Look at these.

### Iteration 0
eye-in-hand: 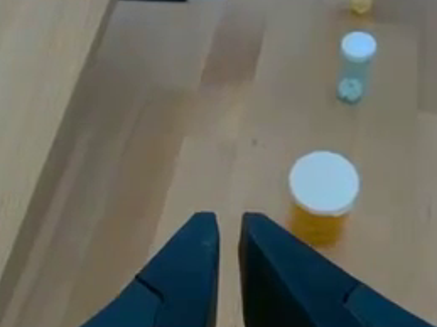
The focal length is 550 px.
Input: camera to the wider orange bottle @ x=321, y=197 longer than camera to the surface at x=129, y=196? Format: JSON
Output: {"answer": false}
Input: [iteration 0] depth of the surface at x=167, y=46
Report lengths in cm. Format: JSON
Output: {"answer_cm": 53.1}
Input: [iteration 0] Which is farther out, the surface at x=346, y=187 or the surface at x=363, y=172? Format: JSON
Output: {"answer": "surface at x=363, y=172"}

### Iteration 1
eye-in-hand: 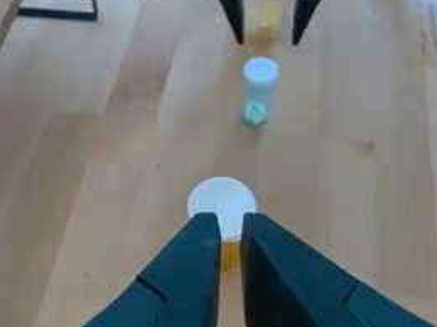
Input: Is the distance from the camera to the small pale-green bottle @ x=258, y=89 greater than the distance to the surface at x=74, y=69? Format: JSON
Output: {"answer": false}
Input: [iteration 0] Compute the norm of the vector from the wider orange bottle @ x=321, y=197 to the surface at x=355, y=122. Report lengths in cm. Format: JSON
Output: {"answer_cm": 13.2}

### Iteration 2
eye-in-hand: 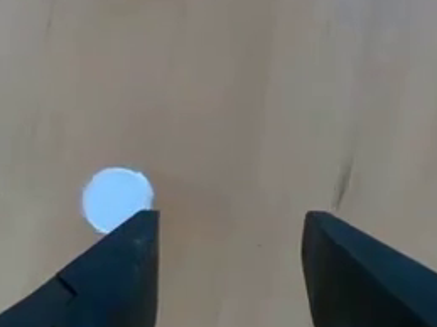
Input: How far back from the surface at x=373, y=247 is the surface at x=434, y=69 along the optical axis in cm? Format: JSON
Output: {"answer_cm": 20.7}
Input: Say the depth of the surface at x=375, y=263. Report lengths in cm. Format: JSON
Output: {"answer_cm": 8.3}

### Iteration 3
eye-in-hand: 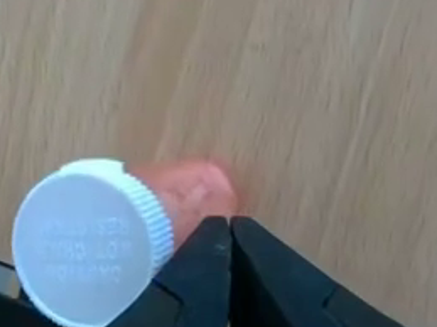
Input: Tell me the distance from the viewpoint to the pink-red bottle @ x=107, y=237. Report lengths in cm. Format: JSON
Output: {"answer_cm": 8.5}
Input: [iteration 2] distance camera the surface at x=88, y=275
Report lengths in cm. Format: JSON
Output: {"answer_cm": 7.5}

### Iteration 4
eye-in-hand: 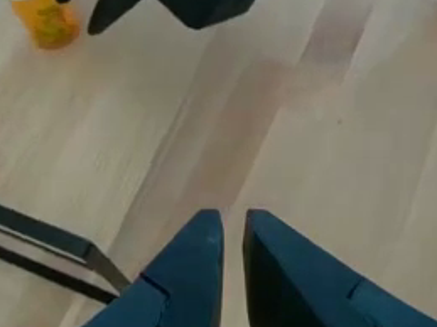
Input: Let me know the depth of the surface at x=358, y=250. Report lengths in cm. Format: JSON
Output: {"answer_cm": 46.3}
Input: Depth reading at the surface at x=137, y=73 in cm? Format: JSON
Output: {"answer_cm": 38.8}

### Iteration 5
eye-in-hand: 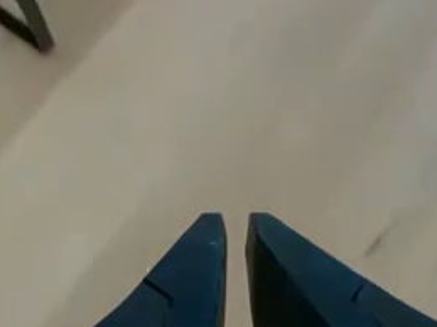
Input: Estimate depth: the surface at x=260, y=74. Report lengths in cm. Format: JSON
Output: {"answer_cm": 38.8}
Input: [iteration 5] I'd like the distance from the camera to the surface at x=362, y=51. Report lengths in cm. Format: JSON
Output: {"answer_cm": 40.1}
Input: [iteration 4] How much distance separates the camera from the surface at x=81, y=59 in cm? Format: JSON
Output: {"answer_cm": 39.9}
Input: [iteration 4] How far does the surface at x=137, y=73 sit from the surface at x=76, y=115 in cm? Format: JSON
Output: {"answer_cm": 5.3}
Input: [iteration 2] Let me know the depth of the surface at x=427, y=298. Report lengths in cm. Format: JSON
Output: {"answer_cm": 7.2}
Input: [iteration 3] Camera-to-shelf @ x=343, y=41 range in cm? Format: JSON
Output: {"answer_cm": 13.1}
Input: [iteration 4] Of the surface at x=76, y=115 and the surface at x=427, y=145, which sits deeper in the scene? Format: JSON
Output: {"answer": "surface at x=427, y=145"}
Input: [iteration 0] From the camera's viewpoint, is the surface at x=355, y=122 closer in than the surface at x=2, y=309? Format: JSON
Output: {"answer": false}
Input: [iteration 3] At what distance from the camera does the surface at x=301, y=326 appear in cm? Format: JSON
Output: {"answer_cm": 6.6}
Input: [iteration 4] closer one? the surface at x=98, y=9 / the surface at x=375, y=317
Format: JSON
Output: {"answer": "surface at x=375, y=317"}
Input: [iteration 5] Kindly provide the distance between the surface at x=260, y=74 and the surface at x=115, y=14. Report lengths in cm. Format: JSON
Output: {"answer_cm": 11.1}
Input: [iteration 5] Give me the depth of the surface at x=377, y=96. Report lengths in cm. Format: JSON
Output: {"answer_cm": 39.8}
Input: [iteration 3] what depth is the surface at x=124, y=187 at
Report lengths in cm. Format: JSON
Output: {"answer_cm": 8.5}
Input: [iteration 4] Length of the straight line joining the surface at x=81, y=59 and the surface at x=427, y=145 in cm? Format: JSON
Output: {"answer_cm": 31.1}
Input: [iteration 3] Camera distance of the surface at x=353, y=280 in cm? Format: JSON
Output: {"answer_cm": 13.6}
